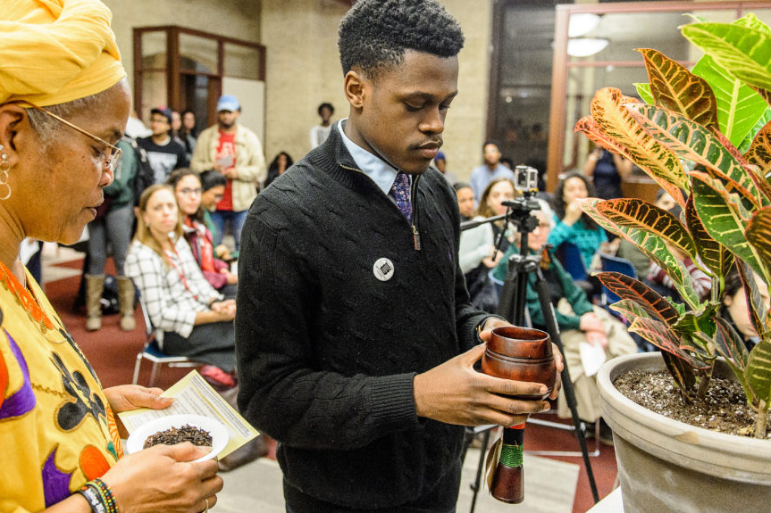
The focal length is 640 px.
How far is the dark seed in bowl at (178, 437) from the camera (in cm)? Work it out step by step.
Endpoints: (145, 440), (212, 438)
Physical size: about 11.1 cm
Size in the image = sqrt((212 - 145)^2 + (440 - 438)^2) = 67 px
Distance from the camera = focal length * physical size / size in the image = 640 * 11.1 / 67 = 106.0 cm
